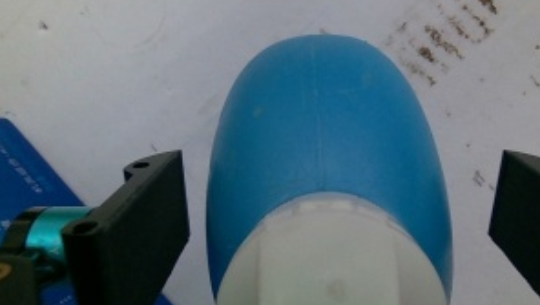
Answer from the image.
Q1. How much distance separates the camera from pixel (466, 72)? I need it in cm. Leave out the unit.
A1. 23

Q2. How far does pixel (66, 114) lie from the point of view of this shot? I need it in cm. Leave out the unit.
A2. 26

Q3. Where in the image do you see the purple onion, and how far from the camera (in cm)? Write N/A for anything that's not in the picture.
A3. N/A

